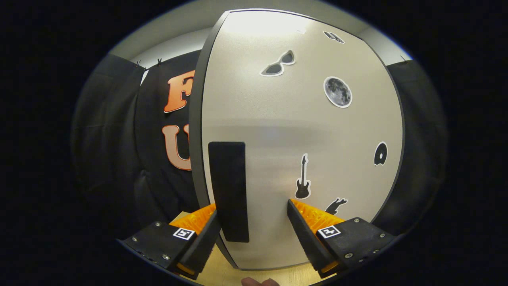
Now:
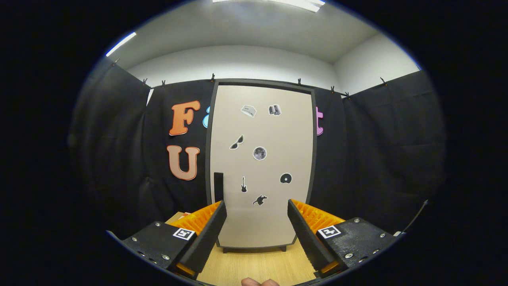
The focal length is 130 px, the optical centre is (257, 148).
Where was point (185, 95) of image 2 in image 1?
[185, 66]
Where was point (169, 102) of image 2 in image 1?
[165, 78]
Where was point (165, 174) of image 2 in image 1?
[163, 165]
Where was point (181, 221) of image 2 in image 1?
on the gripper
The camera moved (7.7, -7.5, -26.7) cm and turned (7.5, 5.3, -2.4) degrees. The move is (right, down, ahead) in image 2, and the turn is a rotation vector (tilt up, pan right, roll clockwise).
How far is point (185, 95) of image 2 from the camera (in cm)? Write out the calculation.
Same point in image 1: (185, 66)
Lens distortion: too large to triangulate
Depth by eye ≈ 94.4 cm
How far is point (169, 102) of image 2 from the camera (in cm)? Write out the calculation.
Same point in image 1: (165, 78)
Lens distortion: too large to triangulate
Depth by eye ≈ 92.0 cm
